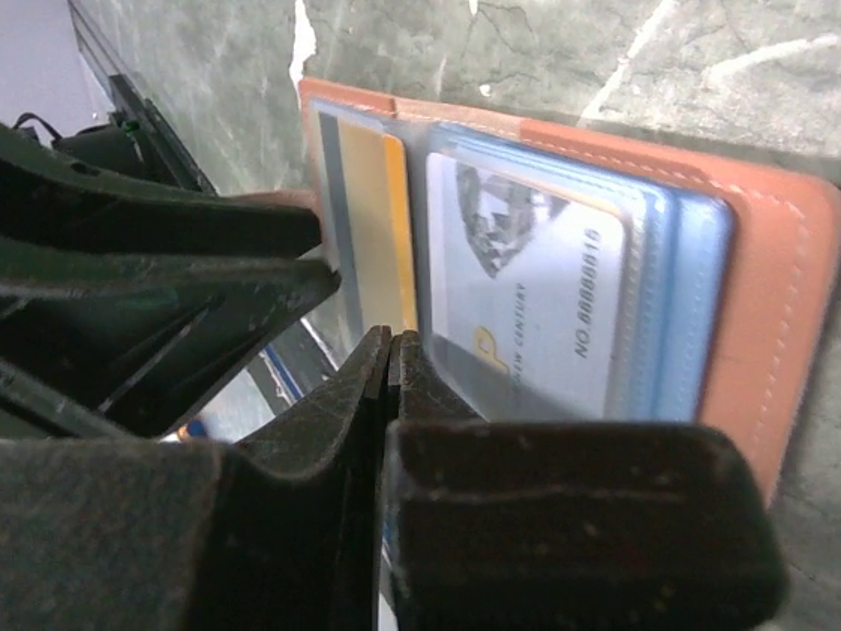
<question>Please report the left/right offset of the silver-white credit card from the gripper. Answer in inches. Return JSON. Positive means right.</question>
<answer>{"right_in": 1.0}</answer>
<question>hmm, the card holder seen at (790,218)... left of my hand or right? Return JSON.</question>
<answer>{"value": "right"}</answer>
